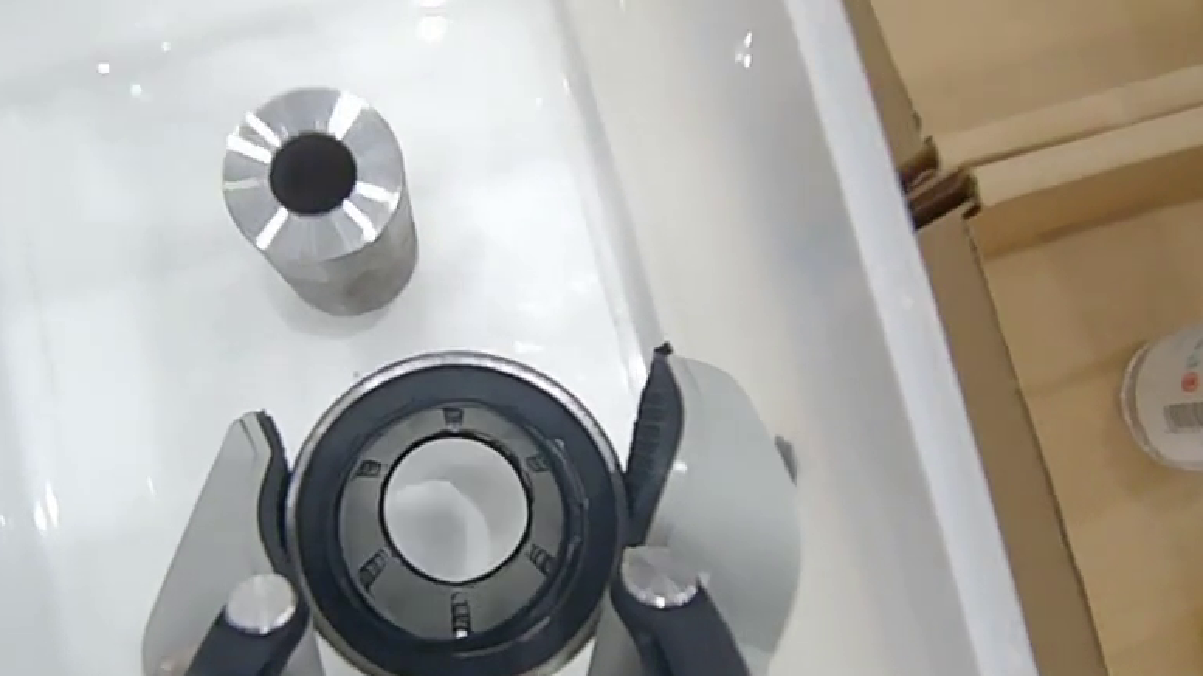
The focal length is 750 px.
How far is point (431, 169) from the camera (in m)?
0.205
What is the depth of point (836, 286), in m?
0.119
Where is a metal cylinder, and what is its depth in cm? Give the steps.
Pixel: (318, 206)
Edge pixels: (232, 219), (404, 187)
Size in pixels = sqrt((404 - 232)**2 + (219 - 187)**2) = 175 px
True size ~ 3.6 cm
Distance = focal length * true size / size in pixels = 750 * 3.6 / 175 = 15.4 cm
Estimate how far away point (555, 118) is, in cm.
20.7
